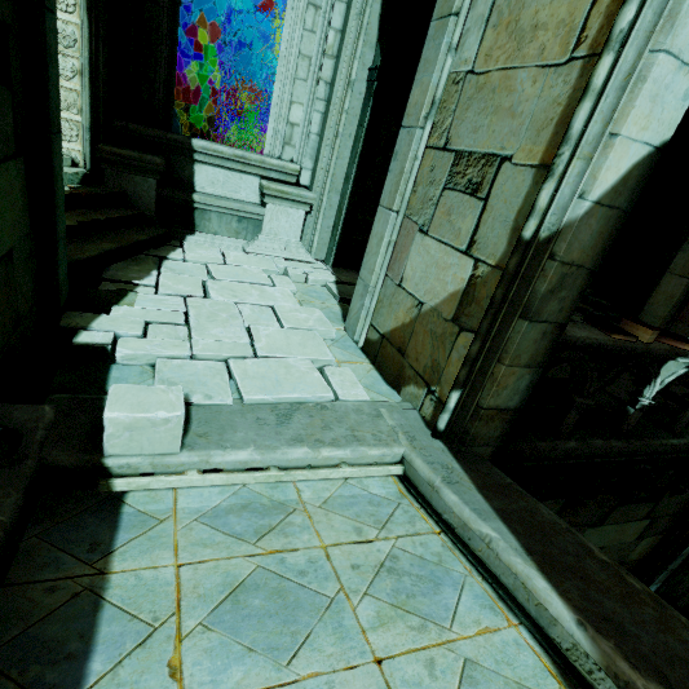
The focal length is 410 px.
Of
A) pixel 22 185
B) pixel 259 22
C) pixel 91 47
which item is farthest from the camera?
pixel 259 22

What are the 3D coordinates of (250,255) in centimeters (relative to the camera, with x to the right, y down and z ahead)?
(-169, -158, 736)

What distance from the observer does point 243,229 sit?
7672 mm

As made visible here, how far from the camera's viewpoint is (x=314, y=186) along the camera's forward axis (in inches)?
309

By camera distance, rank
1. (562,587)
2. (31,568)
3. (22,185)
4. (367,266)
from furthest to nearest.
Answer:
1. (367,266)
2. (22,185)
3. (562,587)
4. (31,568)

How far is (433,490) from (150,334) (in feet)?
10.0

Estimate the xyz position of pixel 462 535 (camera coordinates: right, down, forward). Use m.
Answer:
(0.80, 1.32, 2.82)

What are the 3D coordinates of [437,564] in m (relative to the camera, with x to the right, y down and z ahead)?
(0.62, 1.48, 2.75)

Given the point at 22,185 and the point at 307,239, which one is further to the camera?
the point at 307,239

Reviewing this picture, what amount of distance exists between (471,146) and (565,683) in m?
3.89

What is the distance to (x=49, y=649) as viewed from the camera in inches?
68.5

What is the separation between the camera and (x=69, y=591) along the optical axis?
202 centimetres

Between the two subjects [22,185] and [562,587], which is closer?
[562,587]

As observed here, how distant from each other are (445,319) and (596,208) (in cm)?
145

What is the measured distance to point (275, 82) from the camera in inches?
288

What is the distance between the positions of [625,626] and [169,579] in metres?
2.42

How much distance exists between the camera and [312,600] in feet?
7.44

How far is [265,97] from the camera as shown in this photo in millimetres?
12040

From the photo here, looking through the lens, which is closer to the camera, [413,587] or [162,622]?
[162,622]

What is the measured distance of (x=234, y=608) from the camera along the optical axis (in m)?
2.12

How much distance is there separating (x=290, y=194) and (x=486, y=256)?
4.90 metres

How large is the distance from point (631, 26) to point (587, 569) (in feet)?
10.7

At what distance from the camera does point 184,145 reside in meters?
6.85
